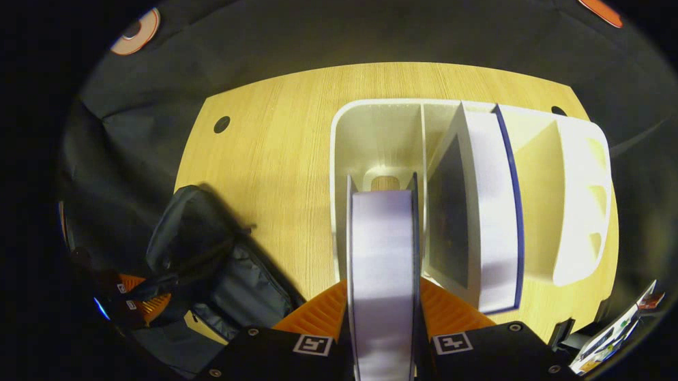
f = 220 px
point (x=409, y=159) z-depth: 32 cm
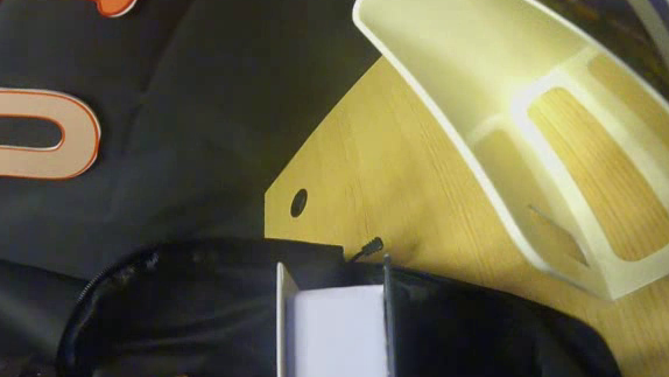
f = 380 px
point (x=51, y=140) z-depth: 53 cm
